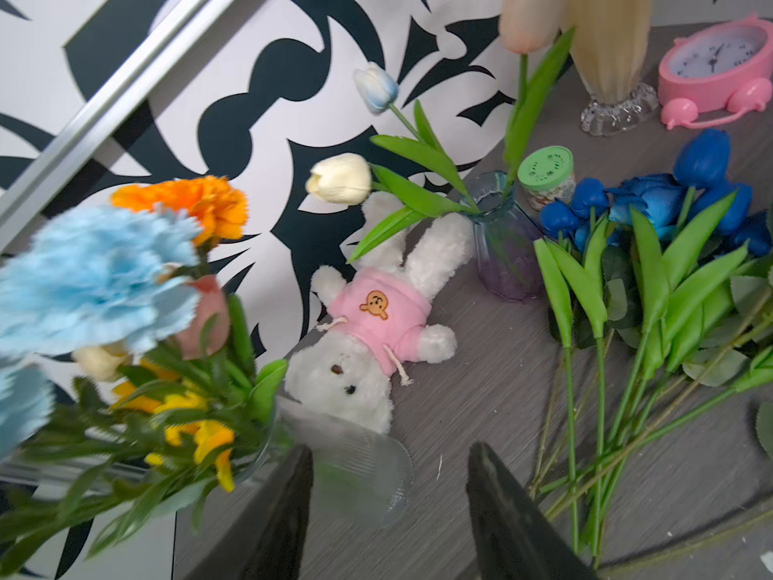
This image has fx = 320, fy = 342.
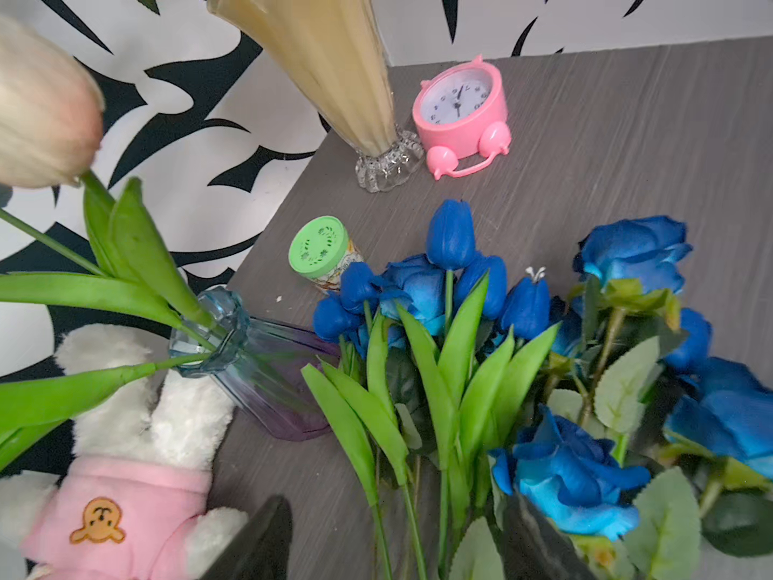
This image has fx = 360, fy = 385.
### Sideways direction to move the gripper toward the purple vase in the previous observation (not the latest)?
Right.

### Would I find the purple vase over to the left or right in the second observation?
Left.

